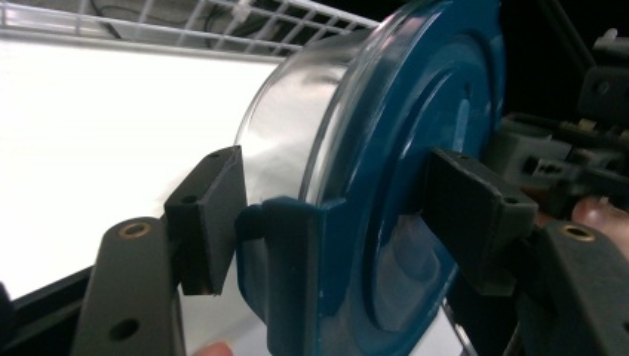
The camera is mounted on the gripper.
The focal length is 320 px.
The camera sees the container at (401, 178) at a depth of 4 in.
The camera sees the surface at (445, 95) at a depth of 4 in.
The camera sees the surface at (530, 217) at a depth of 3 in.
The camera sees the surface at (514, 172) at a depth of 6 in.
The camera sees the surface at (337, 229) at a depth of 3 in.
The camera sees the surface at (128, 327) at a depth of 2 in.
